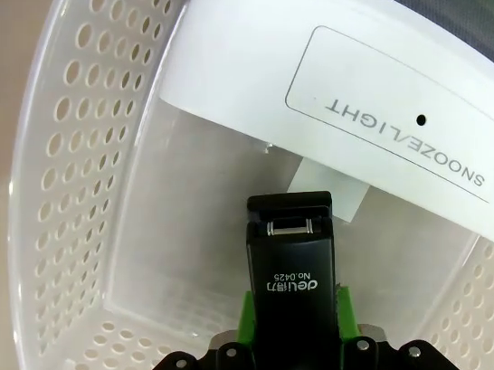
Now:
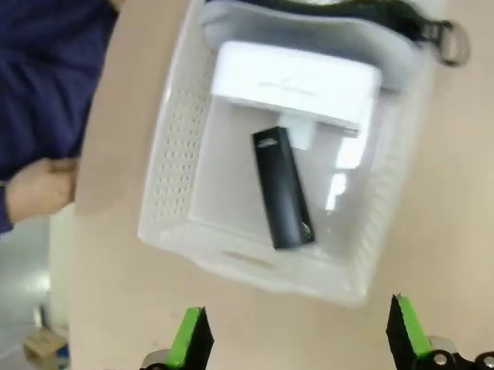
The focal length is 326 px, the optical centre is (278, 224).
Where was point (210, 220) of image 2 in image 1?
[150, 314]
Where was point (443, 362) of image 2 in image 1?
on the gripper
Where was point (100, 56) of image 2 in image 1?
out of view
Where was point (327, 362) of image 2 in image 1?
out of view
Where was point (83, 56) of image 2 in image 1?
out of view
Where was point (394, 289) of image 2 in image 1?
out of view
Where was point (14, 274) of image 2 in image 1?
out of view
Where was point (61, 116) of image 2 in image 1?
out of view
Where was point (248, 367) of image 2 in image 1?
out of view
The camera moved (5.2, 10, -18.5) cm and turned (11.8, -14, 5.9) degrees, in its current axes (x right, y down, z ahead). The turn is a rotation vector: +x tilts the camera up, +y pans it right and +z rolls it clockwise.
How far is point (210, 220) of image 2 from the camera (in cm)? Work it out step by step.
Same point in image 1: (150, 314)
Lens distortion: too large to triangulate
Depth by eye ≈ 36.1 cm
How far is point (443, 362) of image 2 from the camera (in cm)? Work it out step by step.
Same point in image 1: it moves with the camera, so can't triangulate
Depth by eye ≈ 9.1 cm
